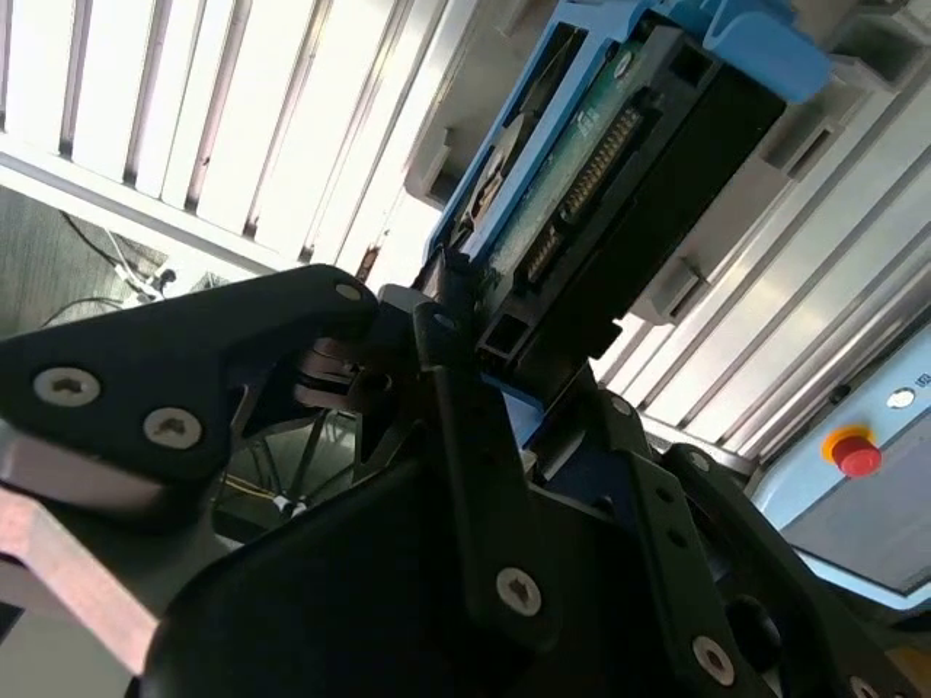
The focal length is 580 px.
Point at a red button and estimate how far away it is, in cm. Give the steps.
Position in the image: (858, 458)
Edge pixels: (842, 471), (870, 444)
Size in the image = √((870 - 842)² + (471 - 444)²) = 39 px
Real size ≈ 2.7 cm
Depth = focal length × real size / size in the image = 580 × 2.7 / 39 = 40.2 cm
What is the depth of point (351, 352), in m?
0.11
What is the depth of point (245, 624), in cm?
5.5
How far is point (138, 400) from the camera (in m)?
0.07
